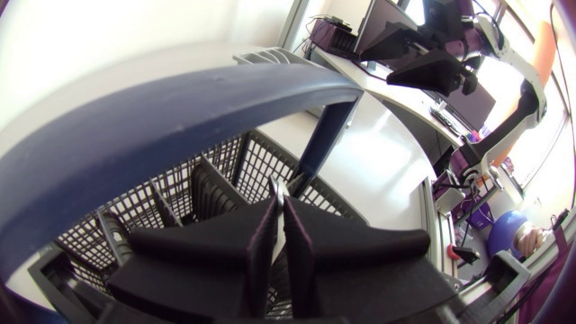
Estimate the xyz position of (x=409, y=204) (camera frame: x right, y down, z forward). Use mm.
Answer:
(289, 129, 374)

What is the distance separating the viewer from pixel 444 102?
1381mm

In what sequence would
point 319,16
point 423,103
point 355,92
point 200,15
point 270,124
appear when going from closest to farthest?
point 355,92, point 270,124, point 200,15, point 423,103, point 319,16

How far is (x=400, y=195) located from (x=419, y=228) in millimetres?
88

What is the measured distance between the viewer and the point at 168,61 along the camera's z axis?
1.655 feet

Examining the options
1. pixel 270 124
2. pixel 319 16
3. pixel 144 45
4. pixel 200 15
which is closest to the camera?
pixel 270 124

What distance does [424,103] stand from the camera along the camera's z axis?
1.360 m

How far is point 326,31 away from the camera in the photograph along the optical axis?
119.2 cm

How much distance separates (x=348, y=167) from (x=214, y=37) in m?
0.772

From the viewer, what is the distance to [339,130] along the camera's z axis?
0.436 feet

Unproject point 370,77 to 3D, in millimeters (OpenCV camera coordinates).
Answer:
(589, -448, 1181)

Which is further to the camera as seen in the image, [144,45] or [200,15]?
[200,15]

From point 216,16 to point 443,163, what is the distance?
7.186 ft

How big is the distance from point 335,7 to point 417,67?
2.147m

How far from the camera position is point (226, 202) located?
0.159 m

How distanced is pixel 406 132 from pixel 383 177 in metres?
0.387

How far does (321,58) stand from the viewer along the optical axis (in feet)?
4.032

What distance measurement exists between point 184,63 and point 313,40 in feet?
3.533

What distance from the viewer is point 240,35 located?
3.036 ft

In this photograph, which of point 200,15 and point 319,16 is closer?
point 200,15

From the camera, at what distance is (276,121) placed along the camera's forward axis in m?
0.437

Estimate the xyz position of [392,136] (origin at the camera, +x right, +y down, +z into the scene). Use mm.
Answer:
(373, -35, 600)

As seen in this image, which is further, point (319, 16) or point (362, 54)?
point (319, 16)
